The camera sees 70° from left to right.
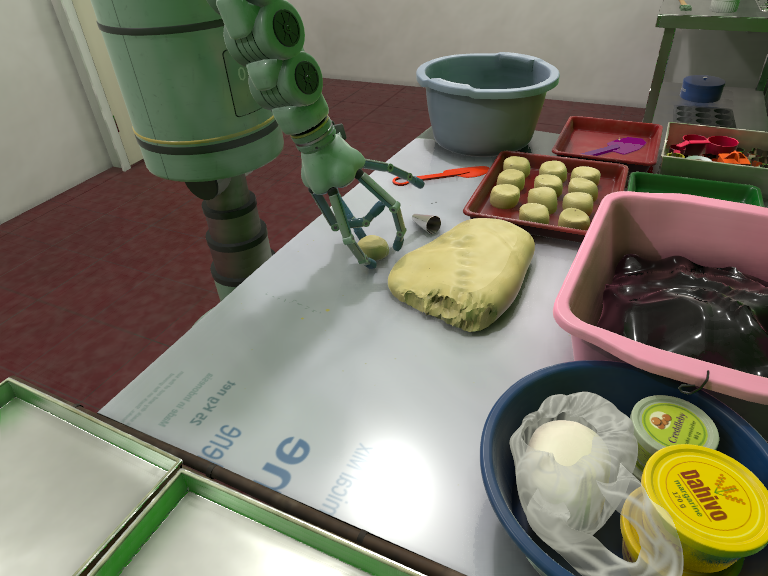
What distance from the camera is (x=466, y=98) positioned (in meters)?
1.09

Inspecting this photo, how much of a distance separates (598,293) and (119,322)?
5.803ft

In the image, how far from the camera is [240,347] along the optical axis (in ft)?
2.41

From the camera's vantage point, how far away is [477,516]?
0.53 m

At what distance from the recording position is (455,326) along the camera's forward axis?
739mm

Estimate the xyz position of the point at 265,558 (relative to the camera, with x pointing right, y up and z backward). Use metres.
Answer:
(-0.108, -0.247, -0.500)

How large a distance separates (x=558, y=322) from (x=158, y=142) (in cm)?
81.1

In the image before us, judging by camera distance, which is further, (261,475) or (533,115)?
(533,115)

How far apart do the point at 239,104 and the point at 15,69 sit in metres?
2.20

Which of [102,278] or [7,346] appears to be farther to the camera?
[102,278]

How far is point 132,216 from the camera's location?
2627 mm

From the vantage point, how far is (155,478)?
22.60 inches

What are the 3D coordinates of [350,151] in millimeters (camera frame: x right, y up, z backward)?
(-47, 190, -764)

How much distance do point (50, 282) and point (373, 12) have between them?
2794mm

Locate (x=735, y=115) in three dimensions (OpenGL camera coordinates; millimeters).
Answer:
(1745, 856, -2721)

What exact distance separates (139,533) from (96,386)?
4.598 feet

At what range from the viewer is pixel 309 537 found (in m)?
0.50

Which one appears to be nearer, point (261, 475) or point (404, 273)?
point (261, 475)

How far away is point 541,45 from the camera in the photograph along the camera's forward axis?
3468 millimetres

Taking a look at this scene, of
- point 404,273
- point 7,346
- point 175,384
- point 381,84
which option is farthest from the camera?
point 381,84

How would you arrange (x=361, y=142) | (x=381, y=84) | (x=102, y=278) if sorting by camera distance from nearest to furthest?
(x=102, y=278) < (x=361, y=142) < (x=381, y=84)

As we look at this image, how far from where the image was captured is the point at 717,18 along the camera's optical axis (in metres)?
1.88

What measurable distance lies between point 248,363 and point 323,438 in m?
0.16
